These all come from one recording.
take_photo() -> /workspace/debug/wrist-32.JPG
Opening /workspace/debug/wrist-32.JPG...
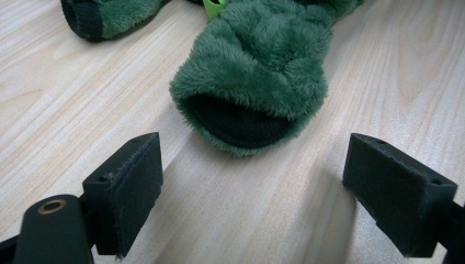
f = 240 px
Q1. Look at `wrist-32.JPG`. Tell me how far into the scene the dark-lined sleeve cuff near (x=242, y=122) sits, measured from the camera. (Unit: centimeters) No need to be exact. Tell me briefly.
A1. About 9 cm from the camera.

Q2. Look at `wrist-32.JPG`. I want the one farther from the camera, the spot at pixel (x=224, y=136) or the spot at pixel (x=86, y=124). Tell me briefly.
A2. The spot at pixel (x=86, y=124), I'd say.

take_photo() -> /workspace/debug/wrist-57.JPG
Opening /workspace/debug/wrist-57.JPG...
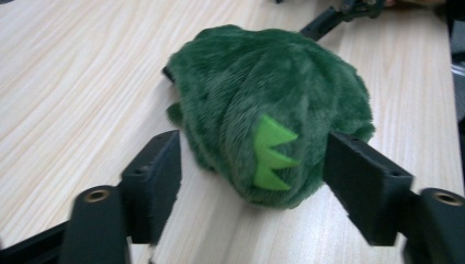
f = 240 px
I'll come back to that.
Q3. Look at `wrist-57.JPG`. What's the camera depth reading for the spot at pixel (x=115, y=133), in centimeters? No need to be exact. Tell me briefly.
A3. Its depth is about 20 cm.

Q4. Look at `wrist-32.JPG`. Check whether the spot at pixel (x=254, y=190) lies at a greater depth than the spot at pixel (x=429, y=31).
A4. no

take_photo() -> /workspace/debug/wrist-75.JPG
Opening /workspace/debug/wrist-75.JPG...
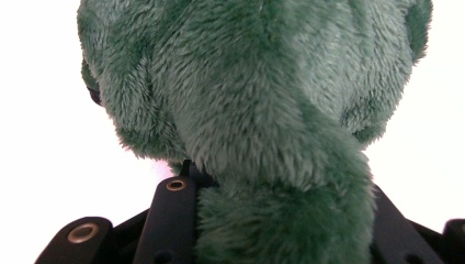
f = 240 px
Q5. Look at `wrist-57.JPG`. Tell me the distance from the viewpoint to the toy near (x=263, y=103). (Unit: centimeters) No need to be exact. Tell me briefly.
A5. It's 13 cm away.

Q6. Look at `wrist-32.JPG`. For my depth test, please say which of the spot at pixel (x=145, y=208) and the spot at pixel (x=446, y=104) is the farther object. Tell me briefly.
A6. The spot at pixel (x=446, y=104) is the farther one.

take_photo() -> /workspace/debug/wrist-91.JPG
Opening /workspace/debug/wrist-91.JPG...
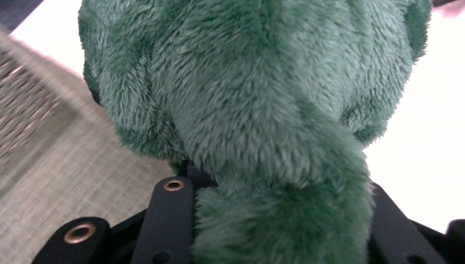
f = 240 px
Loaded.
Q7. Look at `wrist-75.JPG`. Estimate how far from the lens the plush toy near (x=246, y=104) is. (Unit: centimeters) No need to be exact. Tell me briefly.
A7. Close to 6 cm.

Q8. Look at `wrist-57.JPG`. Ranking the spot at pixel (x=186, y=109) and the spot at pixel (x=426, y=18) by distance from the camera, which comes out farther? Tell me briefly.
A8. Farther: the spot at pixel (x=426, y=18)

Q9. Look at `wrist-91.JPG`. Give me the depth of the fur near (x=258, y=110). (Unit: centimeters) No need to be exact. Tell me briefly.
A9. About 6 cm from the camera.

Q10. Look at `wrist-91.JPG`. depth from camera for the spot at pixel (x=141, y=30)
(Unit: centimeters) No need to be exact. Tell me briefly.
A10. It's 7 cm away.

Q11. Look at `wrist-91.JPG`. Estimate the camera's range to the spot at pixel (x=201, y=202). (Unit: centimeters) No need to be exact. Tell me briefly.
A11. It's 7 cm away.

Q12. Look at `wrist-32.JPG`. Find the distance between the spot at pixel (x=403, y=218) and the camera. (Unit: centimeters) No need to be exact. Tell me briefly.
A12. It's 7 cm away.

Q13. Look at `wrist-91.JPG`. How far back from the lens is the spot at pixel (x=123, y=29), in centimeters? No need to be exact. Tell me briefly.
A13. Around 7 cm.

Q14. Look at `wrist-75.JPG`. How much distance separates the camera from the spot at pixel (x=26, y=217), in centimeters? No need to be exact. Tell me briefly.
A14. 19 cm from the camera.

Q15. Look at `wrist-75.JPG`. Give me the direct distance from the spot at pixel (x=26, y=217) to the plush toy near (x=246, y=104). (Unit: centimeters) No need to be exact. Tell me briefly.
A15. It comes to 22 cm.

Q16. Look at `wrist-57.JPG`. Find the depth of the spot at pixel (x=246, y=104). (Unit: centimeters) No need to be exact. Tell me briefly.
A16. It's roughly 13 cm from the lens.

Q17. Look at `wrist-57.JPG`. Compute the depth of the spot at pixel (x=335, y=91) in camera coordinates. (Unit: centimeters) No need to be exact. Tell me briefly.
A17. About 15 cm.

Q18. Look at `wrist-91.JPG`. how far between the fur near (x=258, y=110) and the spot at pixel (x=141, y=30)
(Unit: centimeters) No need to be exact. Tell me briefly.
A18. Roughly 4 cm.

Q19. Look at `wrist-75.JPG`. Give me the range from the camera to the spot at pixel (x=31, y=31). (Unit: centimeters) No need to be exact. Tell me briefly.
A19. 21 cm from the camera.

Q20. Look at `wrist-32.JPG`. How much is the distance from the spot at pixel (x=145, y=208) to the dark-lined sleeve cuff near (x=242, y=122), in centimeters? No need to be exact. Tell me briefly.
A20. Somewhere around 5 cm.

